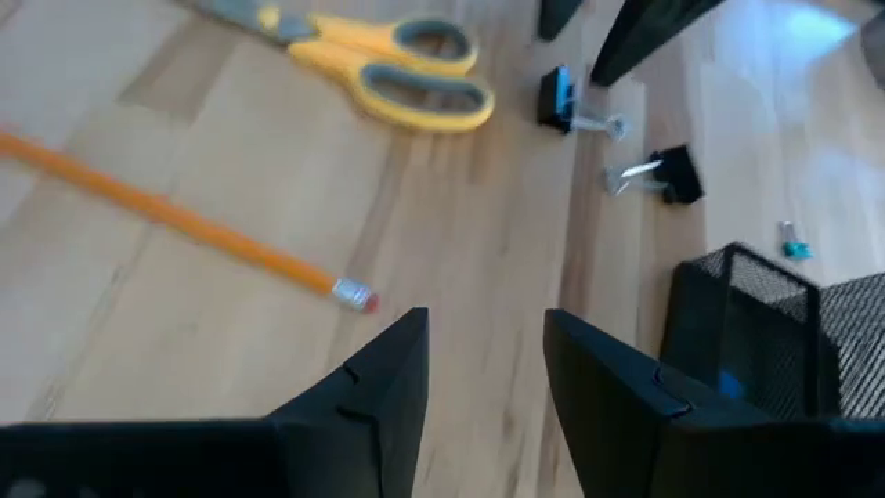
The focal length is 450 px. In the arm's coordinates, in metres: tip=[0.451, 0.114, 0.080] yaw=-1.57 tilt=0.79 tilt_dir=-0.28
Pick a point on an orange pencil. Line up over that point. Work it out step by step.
Orange pencil: pixel (351, 292)
Spot straight below the gripper: (421, 371)
Error right in the image: about -0.032 m
Error up in the image: about 0.030 m
Image right, in the arm's axes = (cos(yaw), sin(yaw)) = (cos(-1.57), sin(-1.57)) = (0.001, -1.000)
Image up, in the arm's axes = (-sin(yaw), cos(yaw)) = (1.000, 0.001)
Move = error right * image right + error up * image up = -0.032 * (0.001, -1.000) + 0.030 * (1.000, 0.001) = (0.030, 0.032) m
New position = tip + move = (0.451, 0.114) + (0.030, 0.032) = (0.481, 0.146) m
Distance to move = sqrt(0.030^2 + 0.032^2) = 0.044 m
Lined up before moving (within 0.02 m)? 0.044 >= 0.02, so no
